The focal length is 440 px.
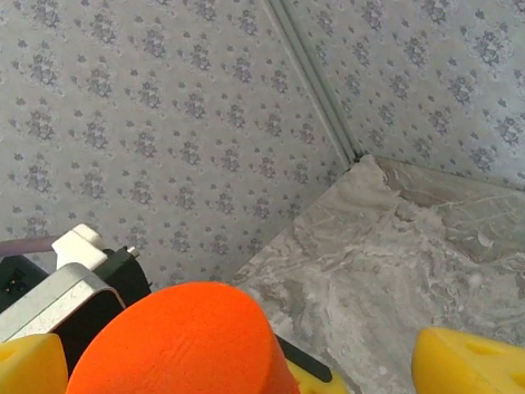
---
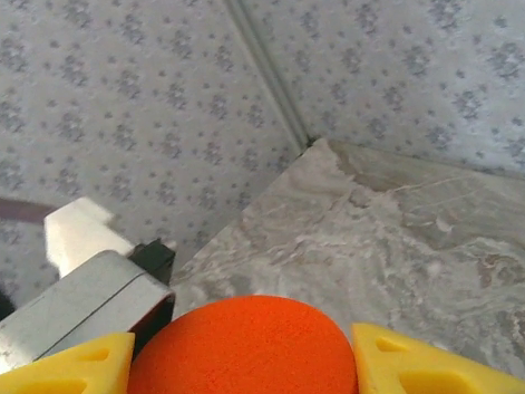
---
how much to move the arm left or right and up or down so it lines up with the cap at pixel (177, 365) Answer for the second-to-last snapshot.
0.5 in left, 0.2 in down
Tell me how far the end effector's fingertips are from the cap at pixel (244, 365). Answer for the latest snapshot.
0.3 in
